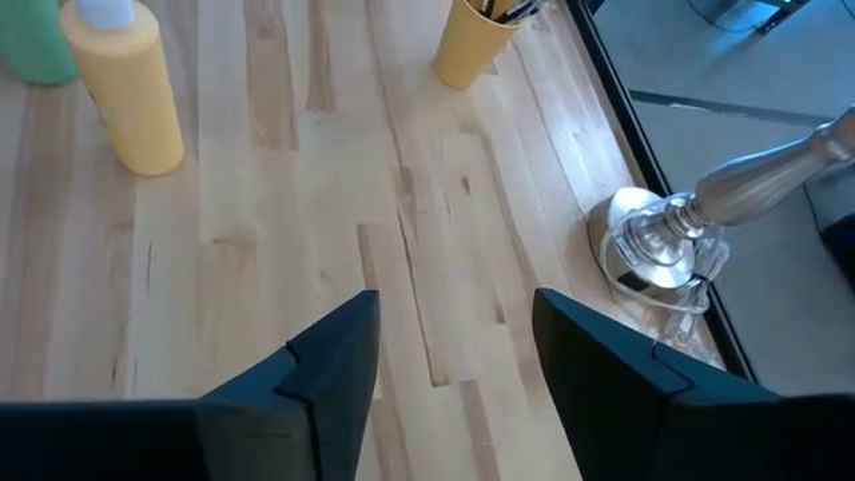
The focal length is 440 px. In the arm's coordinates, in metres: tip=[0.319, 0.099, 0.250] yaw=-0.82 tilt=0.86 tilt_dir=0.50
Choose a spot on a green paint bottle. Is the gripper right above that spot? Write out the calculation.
Green paint bottle: at (34, 48)
Spot straight below the gripper: (341, 409)
Offset right in the image: about -0.262 m
Offset up in the image: about 0.241 m
Image right, in the arm's axes = (cos(yaw), sin(yaw)) = (cos(-0.82), sin(-0.82)) = (0.682, -0.731)
Image up, in the arm's axes = (-sin(yaw), cos(yaw)) = (0.731, 0.682)
Move = offset right * image right + offset up * image up = -0.262 * (0.682, -0.731) + 0.241 * (0.731, 0.682) = (-0.003, 0.356) m
New position = tip + move = (0.319, 0.099) + (-0.003, 0.356) = (0.316, 0.455) m
Distance to move = sqrt((-0.003)^2 + 0.356^2) = 0.356 m
Lined up (within 0.02 m)? 0.356 >= 0.02, so no
